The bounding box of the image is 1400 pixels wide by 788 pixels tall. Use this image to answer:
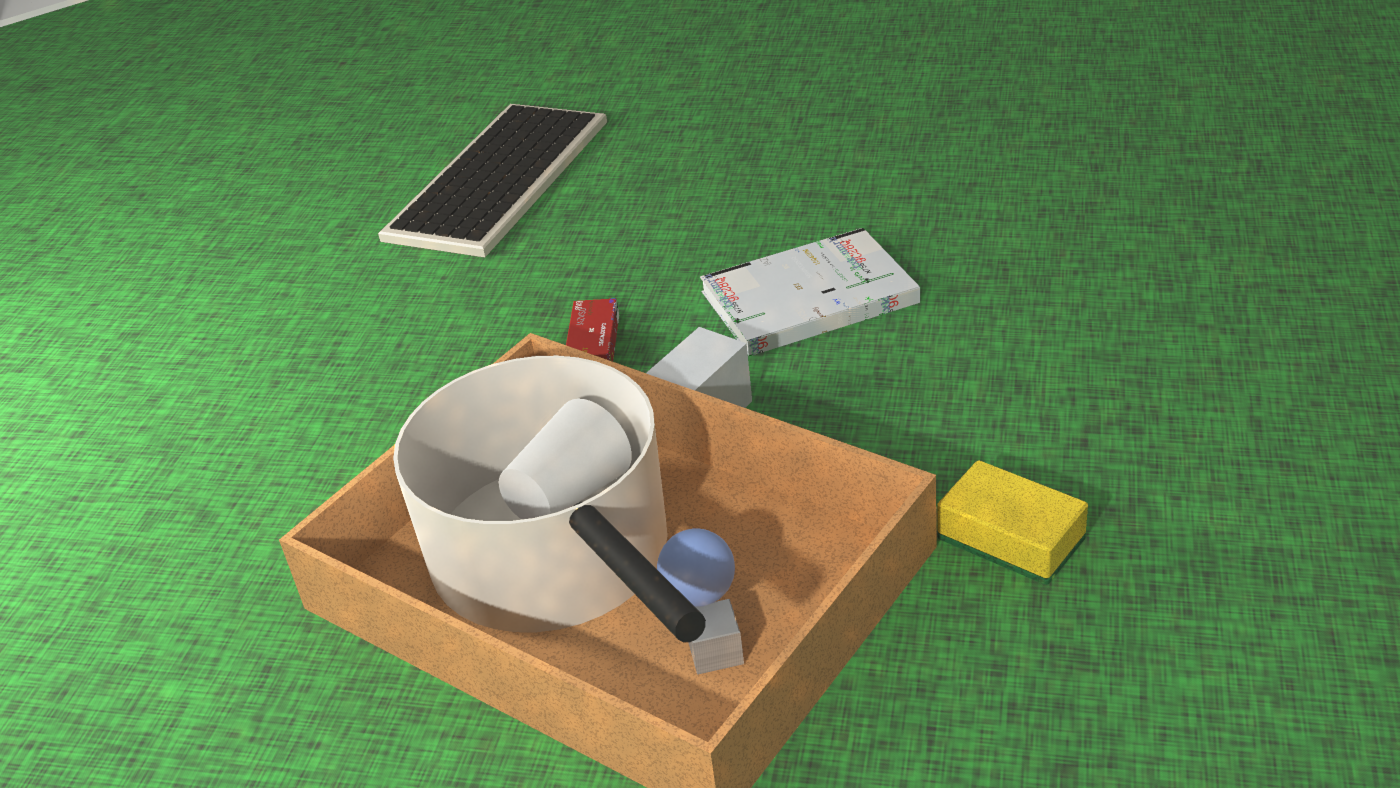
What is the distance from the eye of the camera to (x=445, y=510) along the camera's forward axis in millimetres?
1242

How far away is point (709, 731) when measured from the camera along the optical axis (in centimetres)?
104.8

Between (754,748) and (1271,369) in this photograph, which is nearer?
(754,748)

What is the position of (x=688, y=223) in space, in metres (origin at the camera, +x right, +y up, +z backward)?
(-0.012, 0.180, -1.589)

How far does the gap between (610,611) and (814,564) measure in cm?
16.2

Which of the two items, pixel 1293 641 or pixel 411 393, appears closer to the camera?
pixel 1293 641

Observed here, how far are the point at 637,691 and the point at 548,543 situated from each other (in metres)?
0.124

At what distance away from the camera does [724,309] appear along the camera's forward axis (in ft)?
4.675

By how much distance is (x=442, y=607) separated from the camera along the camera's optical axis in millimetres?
1170

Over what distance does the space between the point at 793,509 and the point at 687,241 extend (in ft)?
1.426

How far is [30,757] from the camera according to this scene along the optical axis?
1095 mm

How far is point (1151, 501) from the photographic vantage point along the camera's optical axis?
118.9cm

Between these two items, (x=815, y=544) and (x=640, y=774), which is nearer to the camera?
(x=640, y=774)

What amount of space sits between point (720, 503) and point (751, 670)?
0.601 feet

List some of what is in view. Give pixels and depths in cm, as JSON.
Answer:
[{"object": "pot", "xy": [546, 550], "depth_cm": 108.7}, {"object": "book", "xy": [809, 290], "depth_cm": 143.6}]

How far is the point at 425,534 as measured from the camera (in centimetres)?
112.1

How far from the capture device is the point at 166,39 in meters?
2.119

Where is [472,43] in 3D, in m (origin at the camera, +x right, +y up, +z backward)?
(-0.304, 0.468, -2.005)
